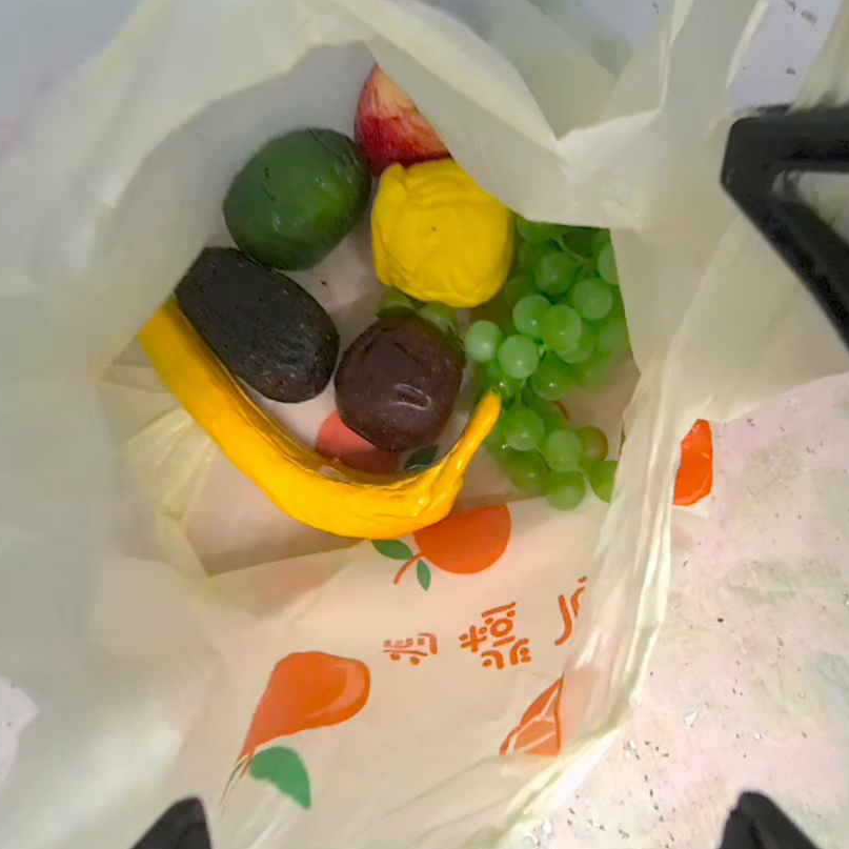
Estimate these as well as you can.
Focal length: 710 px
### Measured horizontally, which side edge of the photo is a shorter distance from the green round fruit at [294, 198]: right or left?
left

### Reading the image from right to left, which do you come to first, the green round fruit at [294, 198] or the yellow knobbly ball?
the yellow knobbly ball

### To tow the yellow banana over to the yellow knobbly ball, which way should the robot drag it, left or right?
right

